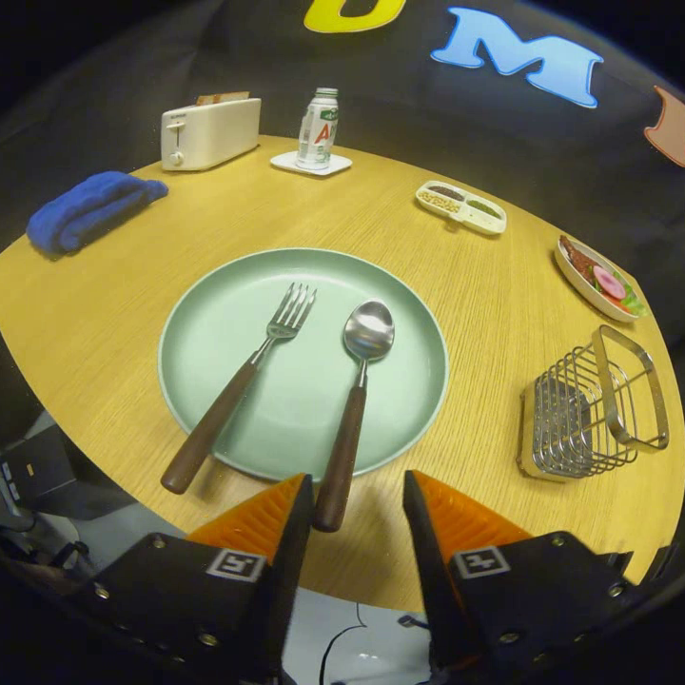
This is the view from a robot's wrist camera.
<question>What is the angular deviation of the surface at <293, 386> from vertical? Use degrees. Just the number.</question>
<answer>89</answer>
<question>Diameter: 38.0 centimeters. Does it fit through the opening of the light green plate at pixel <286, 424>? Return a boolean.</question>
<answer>False</answer>
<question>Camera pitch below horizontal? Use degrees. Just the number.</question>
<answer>54</answer>
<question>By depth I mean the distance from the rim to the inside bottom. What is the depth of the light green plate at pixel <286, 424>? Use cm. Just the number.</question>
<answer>2.4</answer>
